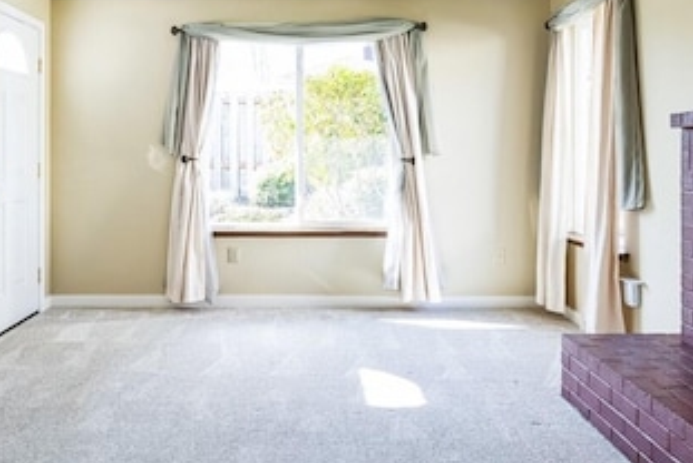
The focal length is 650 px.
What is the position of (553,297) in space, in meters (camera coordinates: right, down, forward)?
(1.38, 0.42, 4.62)

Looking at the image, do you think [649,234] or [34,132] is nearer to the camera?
[649,234]

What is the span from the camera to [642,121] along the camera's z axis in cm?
344

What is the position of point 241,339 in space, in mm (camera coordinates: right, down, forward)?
(-644, 636, 3973)

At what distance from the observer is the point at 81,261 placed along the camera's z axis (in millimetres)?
4728

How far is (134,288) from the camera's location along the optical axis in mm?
4774

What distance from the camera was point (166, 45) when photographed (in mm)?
4607

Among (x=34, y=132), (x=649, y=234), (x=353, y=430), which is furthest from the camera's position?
(x=34, y=132)

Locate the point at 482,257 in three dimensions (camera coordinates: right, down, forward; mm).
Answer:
(979, 165, 4925)

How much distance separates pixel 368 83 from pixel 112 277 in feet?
7.86

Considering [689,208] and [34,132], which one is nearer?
[689,208]

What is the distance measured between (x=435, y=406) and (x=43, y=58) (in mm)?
3510

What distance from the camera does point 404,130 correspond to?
467 cm

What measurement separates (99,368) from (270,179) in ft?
6.57

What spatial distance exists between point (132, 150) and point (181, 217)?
0.64m

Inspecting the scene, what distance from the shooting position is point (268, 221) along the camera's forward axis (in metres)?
4.90

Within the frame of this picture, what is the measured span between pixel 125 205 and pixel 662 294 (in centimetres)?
349

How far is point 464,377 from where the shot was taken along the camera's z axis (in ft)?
11.0

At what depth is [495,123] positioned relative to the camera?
4.83 meters

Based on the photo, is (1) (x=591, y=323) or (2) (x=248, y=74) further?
(2) (x=248, y=74)

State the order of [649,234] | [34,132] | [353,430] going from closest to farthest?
[353,430]
[649,234]
[34,132]

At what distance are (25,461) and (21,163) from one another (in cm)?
237

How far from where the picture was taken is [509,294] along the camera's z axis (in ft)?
16.3
